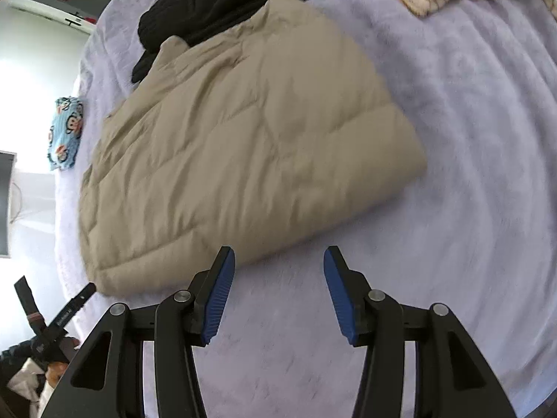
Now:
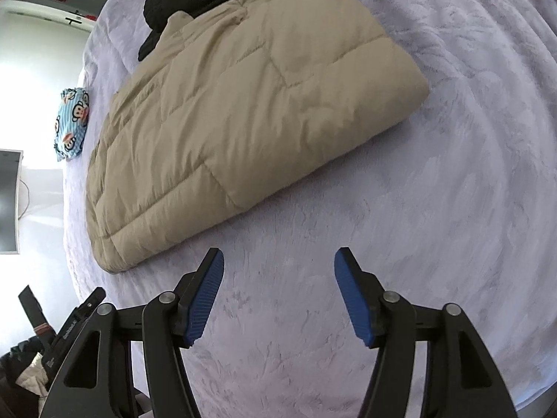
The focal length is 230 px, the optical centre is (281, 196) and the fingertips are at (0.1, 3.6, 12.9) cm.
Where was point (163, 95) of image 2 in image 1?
[153, 140]
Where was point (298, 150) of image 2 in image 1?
[287, 228]
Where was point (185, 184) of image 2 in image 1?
[177, 244]
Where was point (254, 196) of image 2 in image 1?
[244, 257]
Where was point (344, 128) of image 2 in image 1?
[335, 209]
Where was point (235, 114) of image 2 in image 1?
[226, 183]
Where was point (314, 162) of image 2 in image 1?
[303, 235]
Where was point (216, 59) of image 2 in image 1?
[208, 109]
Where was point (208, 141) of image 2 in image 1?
[200, 208]
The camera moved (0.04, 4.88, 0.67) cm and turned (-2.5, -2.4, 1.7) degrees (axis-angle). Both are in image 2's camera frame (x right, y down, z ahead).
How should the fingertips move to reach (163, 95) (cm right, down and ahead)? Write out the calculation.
In image 1: (153, 140)
Lens distortion: too large to triangulate
Depth ≈ 23.6 cm
Right of the camera ≈ -14.5 cm
Down from the camera ≈ -12.4 cm
Offset = (right, down, depth) - fingertips = (-14.5, -12.4, 23.6) - (0.1, 3.6, 12.9) = (-14.6, -16.0, 10.7) cm
Would closing now pinch that exact spot? no
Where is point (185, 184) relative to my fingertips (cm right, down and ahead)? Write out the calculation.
In image 1: (177, 244)
Lens distortion: too large to triangulate
Depth ≈ 21.5 cm
Right of the camera ≈ -9.5 cm
Down from the camera ≈ -1.1 cm
Offset = (right, down, depth) - fingertips = (-9.5, -1.1, 21.5) - (0.1, 3.6, 12.9) = (-9.6, -4.7, 8.6) cm
Would closing now pinch that exact spot? no
